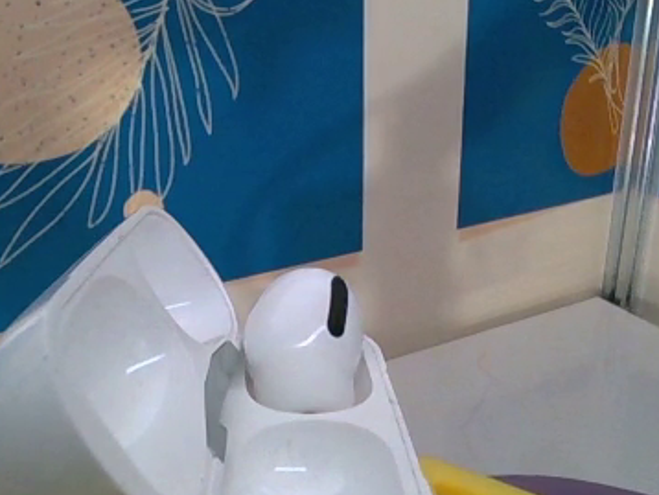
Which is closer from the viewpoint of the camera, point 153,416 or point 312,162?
point 153,416

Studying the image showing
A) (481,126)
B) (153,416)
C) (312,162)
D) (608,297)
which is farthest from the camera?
(608,297)

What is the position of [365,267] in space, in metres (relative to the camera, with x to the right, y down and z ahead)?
(0.038, 0.021, 0.782)

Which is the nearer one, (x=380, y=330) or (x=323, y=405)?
(x=323, y=405)

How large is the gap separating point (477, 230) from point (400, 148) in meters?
0.16

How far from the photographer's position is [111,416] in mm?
52

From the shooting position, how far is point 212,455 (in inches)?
2.41

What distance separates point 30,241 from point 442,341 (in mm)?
492

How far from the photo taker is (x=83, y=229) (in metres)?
0.62

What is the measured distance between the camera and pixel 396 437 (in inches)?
2.73

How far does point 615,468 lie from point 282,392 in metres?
0.65

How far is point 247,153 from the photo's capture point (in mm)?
669

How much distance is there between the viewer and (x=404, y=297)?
0.82 metres

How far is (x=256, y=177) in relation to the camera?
68.2cm

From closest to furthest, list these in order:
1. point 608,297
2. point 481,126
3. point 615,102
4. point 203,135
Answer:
point 203,135 < point 481,126 < point 615,102 < point 608,297

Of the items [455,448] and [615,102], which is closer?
[455,448]

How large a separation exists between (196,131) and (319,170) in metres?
0.14

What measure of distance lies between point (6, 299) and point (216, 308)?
576 millimetres

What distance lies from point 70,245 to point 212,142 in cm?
15.4

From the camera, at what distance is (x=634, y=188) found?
3.061 ft

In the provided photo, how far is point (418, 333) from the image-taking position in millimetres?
853

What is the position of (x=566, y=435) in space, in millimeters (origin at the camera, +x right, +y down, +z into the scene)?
(220, 175, 688)

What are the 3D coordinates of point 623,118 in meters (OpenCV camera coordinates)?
(0.365, -0.161, 0.908)
